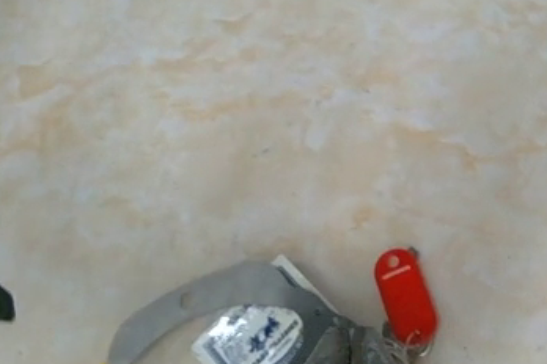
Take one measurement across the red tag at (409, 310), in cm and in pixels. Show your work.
Physical span: about 5.2 cm
Edge pixels: (393, 248), (421, 351)
Apparent span = sqrt((421 - 393)^2 + (351 - 248)^2) = 107 px
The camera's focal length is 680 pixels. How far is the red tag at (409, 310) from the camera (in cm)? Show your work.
Depth = focal length * physical span / apparent span = 680 * 5.2 / 107 = 33.0 cm
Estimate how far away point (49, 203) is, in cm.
41.5
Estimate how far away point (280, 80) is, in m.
0.389
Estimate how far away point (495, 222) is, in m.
0.325
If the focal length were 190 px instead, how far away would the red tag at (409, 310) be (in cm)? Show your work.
Depth = focal length * physical span / apparent span = 190 * 5.2 / 107 = 9.2 cm
